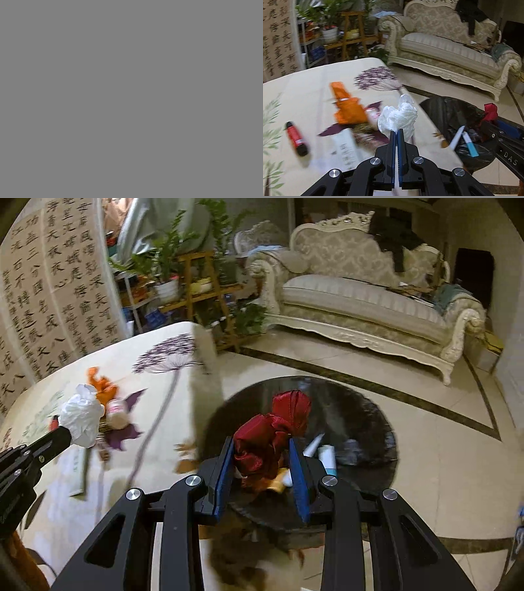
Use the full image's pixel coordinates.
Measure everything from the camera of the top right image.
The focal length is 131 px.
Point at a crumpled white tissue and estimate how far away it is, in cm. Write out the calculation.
Position in the image: (398, 116)
Endpoints: (382, 109), (415, 121)
Apparent size = √((415 − 382)² + (121 − 109)²) = 35 px
Real size ≈ 3.6 cm
Depth = focal length × real size / apparent size = 131 × 3.6 / 35 = 13.5 cm
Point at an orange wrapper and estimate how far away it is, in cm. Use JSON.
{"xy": [347, 106], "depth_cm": 17.9}
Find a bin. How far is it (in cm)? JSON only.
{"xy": [448, 108], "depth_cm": 41.4}
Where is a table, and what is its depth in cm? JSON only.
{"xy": [298, 91], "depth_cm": 26.3}
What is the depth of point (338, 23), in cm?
105.6
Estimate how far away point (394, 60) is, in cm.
161.8
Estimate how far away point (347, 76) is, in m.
0.324
